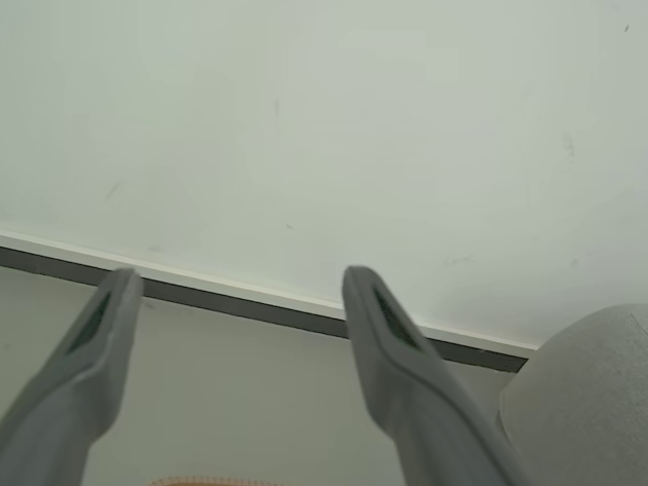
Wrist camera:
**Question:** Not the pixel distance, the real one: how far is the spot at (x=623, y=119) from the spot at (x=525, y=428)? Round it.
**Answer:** roughly 46 cm

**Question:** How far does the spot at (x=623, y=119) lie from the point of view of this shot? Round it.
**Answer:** Close to 79 cm.

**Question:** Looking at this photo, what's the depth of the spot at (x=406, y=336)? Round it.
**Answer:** 9 cm, roughly.

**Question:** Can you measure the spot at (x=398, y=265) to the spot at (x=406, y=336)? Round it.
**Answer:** My estimate is 79 cm.

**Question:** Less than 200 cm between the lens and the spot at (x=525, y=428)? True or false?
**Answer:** true

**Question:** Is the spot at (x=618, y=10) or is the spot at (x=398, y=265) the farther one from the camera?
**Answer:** I think the spot at (x=398, y=265).

